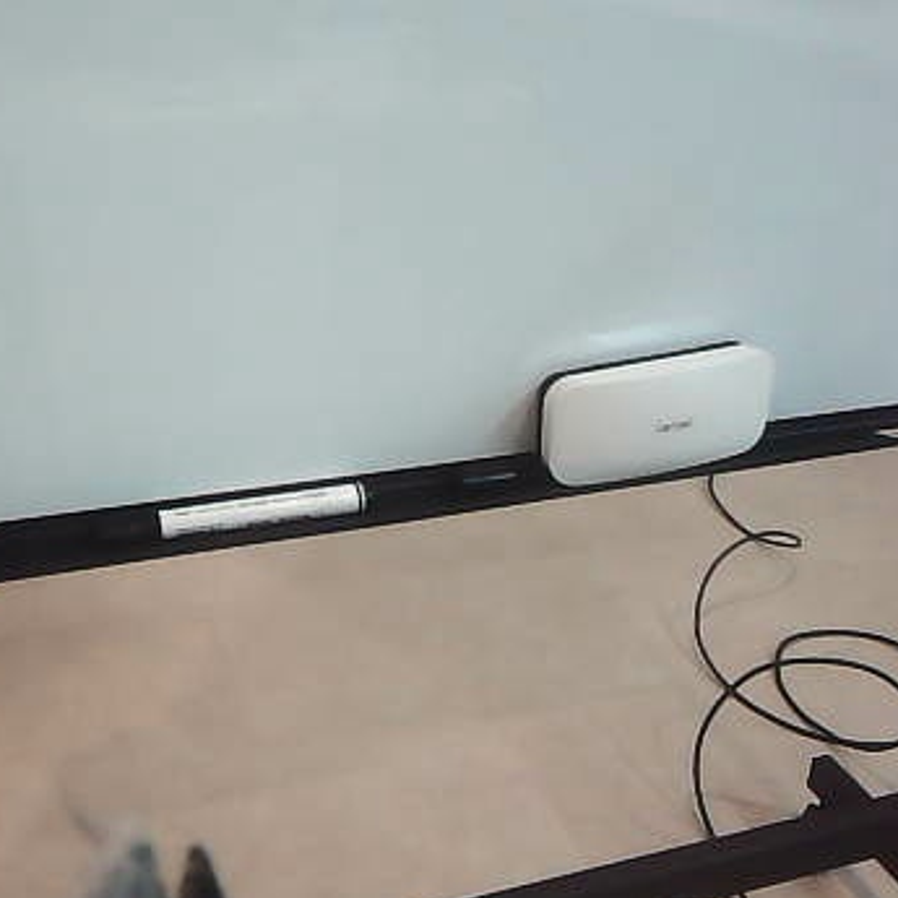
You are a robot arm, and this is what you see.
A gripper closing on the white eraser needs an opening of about 0.064 m.
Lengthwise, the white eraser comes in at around 0.134 m.
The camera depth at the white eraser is 0.618 m.
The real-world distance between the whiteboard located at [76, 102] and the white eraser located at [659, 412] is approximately 0.335 m.
